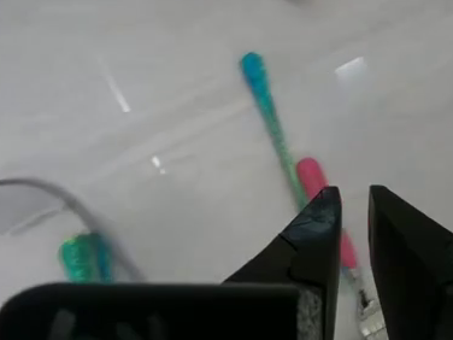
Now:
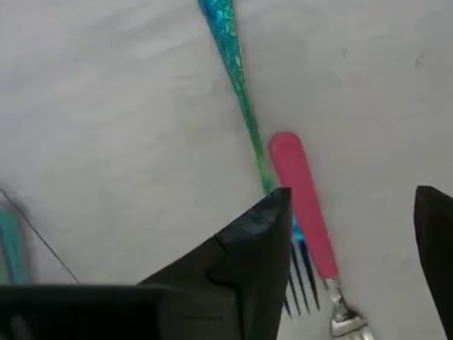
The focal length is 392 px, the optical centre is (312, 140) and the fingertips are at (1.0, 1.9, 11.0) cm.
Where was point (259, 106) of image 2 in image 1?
[289, 142]
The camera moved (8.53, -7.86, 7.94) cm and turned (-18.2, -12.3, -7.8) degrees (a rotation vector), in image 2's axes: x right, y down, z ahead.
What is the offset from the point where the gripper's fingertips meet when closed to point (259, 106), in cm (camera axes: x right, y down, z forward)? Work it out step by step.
Same point in image 1: (289, 142)
Lens distortion: small
Without the rotation = (289, 142) rotated by (18.2, 12.3, 7.8) degrees = (384, 15)
Shift in x = 384 - 259 = 125 px
Pixels from centre = 384 - 312 = 72 px
Depth = (focal length · move right - pixels from centre · move ahead) / shift = (392 · 8.53 - 72 · 7.94) / 125 = (3343.76 - 571.68) / 125 = 2772.08 / 125 = 22.2 cm
Right of the camera = (x - centre x) · depth / focal length = (259 - 312) · 22.2 / 392 = -3.0 cm
Down from the camera = (y - centre y) · depth / focal length = (106 - 140) · 22.2 / 392 = -1.9 cm
From the fingertips = (right, down, depth) - fingertips = (-3.0, -1.9, 22.2) - (1.0, 1.9, 11.0) = (-4.0, -3.8, 11.2) cm
Would closing now pinch that exact spot? no
